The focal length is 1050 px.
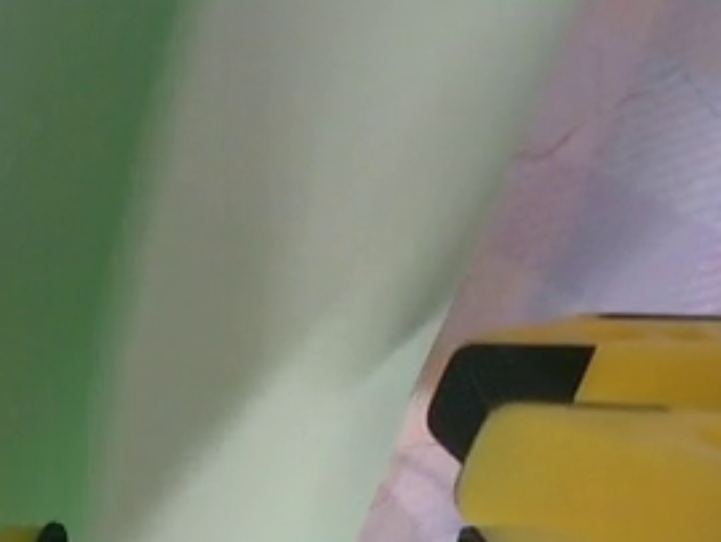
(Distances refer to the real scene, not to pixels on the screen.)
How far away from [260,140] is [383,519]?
0.351 ft

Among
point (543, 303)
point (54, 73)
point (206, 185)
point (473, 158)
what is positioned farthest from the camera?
point (543, 303)

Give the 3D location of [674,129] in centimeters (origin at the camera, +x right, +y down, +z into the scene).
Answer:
(6.4, -2.9, 22.1)

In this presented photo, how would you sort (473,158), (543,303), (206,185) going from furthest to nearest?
(543,303) → (473,158) → (206,185)

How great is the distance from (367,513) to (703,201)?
0.140 meters

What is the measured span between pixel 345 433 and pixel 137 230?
66 mm

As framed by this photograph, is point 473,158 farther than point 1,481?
Yes

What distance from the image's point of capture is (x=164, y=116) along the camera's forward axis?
0.294 ft

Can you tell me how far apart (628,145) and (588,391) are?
5.9 cm

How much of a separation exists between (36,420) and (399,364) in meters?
0.068

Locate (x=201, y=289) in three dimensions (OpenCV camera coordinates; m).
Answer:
(-0.017, 0.002, 0.109)

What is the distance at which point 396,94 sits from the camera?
0.389ft

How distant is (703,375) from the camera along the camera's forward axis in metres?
0.166

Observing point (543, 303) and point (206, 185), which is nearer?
point (206, 185)

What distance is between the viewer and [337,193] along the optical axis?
0.119 metres

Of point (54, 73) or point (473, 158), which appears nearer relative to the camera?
point (54, 73)

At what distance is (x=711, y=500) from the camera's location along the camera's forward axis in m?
0.112

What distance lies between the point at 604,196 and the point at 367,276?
0.278 ft

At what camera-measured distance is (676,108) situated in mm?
215

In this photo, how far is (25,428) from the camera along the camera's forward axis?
0.096 m

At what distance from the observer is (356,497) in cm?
17.0

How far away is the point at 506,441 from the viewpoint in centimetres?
12.8

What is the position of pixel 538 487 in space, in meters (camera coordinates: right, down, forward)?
(0.020, 0.025, 0.125)
